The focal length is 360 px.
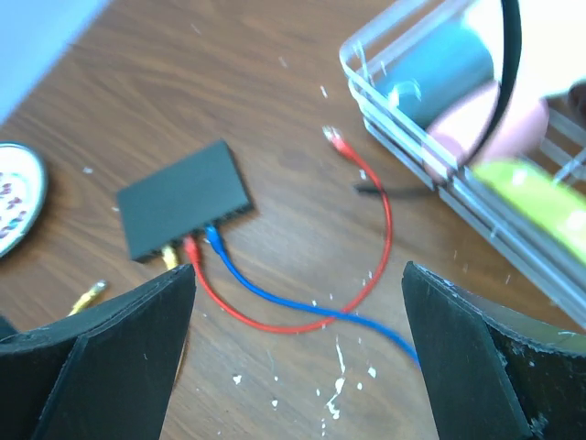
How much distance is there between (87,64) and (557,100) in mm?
682

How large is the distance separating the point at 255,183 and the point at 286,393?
0.24m

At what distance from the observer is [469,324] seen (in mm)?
90

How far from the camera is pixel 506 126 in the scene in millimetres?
312

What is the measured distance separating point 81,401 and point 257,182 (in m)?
0.39

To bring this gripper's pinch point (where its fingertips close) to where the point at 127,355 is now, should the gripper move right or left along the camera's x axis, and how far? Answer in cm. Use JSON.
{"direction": "left", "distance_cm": 4.3}

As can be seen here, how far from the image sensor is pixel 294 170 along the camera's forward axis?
45.0 cm

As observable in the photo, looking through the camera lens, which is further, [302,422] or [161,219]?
[161,219]

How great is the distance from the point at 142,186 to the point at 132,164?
6.9cm

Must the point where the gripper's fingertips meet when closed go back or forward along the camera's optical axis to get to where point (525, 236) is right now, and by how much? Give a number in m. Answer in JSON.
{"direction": "forward", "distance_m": 0.129}

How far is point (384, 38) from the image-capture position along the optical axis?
488 millimetres

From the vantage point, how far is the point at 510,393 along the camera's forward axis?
72mm

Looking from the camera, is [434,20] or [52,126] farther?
[52,126]

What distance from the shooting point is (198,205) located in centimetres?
43.3

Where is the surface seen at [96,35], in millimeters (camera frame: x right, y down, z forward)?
(-353, -329, 616)

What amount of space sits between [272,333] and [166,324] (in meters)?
0.29

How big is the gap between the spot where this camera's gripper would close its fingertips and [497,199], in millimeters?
201

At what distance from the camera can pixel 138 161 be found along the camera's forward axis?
1.659 ft

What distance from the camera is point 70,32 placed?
63.3 centimetres

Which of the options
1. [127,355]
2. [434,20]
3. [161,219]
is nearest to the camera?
[127,355]

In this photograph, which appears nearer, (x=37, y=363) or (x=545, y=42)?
(x=37, y=363)

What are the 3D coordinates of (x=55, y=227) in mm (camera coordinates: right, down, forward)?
(-343, 3, 499)

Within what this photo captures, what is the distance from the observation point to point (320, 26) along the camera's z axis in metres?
0.52

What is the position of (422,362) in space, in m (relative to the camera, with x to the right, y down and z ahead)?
(0.042, 0.047, 0.124)

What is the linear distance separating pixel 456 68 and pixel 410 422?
1.118 ft

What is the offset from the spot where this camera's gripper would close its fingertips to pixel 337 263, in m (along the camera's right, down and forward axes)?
(0.043, 0.024, 0.252)

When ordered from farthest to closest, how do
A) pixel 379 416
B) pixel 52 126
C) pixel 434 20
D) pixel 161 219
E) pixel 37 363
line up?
pixel 52 126
pixel 434 20
pixel 161 219
pixel 379 416
pixel 37 363
